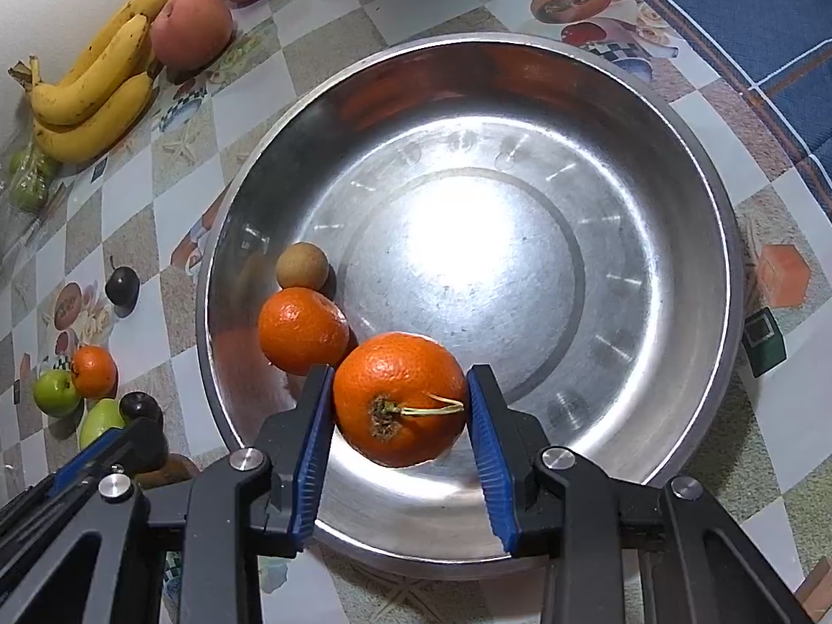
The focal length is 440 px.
In the frame, the metal bowl at [499, 196] relative to the small tan fruit at [304, 265] is on the right.
Toward the small tan fruit at [304, 265], the orange at [399, 387] must move in the image in this vertical direction: up.
The vertical direction in the picture that takes the metal bowl at [499, 196] to the orange at [399, 387] is down.
